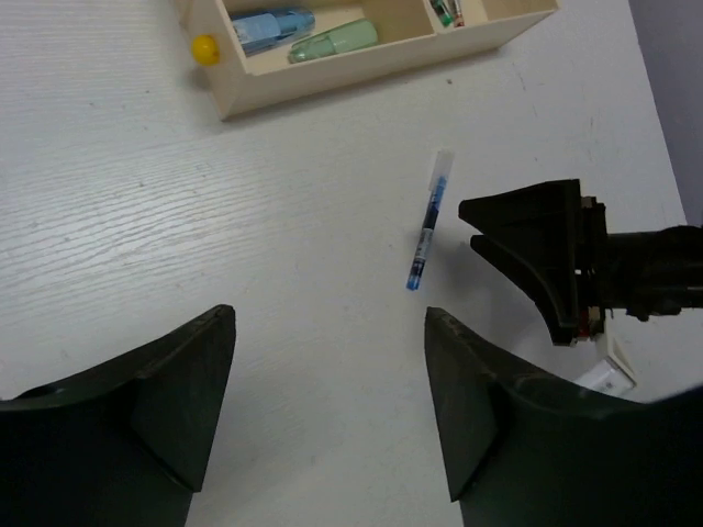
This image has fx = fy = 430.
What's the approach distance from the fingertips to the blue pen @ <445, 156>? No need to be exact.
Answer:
27 cm
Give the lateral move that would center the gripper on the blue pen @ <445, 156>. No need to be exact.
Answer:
10 cm right
